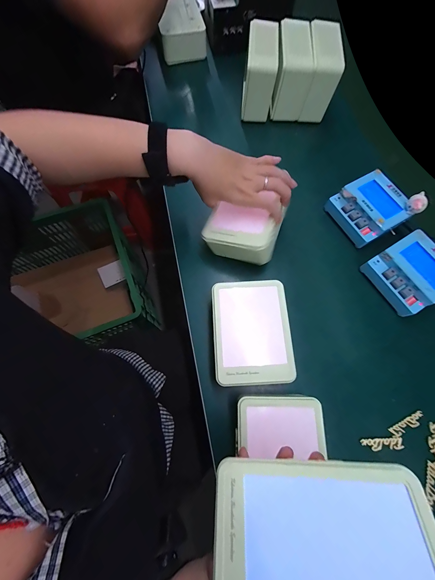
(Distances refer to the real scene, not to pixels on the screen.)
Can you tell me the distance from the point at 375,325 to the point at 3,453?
0.45 metres

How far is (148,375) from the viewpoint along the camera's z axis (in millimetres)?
453

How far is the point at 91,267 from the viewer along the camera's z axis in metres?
0.98

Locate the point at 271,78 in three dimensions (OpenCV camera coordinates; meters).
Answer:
(0.098, -0.387, 0.423)

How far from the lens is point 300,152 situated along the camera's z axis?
0.49 meters

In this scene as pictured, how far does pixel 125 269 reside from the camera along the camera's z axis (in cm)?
80.1

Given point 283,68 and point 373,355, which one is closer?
point 373,355

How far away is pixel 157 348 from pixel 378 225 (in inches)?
19.16

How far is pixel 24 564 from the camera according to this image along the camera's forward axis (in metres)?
0.12

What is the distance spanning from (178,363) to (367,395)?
354mm

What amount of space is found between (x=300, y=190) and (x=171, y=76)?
0.45 m

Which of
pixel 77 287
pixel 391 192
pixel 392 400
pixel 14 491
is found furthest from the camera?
pixel 77 287

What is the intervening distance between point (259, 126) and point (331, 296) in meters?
0.40

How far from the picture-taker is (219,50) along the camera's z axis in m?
0.56

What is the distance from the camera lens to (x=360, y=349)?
0.37 meters

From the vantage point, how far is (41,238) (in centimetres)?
87.2

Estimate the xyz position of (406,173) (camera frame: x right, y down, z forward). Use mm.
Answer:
(400, -246, 490)

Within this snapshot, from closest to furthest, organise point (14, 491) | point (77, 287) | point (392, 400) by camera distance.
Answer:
point (14, 491), point (392, 400), point (77, 287)

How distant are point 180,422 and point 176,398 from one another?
0.153ft

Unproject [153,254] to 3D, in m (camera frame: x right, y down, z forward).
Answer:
(-0.325, -0.183, 1.184)

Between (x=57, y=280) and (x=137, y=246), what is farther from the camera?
(x=137, y=246)

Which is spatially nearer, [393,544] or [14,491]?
[14,491]

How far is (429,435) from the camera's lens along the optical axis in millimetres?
319
